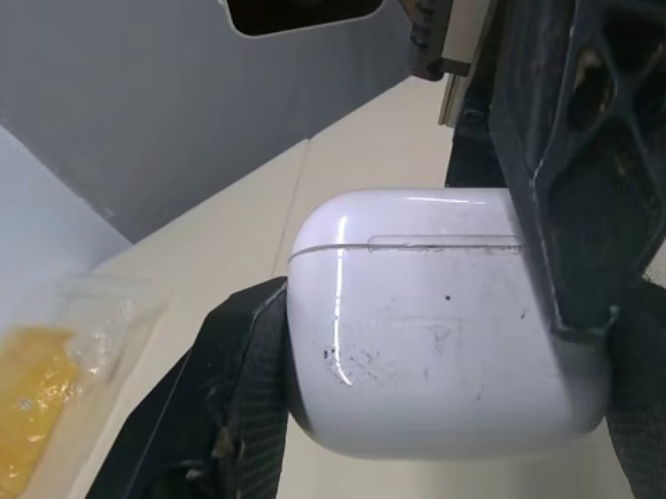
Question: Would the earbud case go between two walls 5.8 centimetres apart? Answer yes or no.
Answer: yes

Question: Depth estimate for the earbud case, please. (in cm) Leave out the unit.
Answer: 7.8

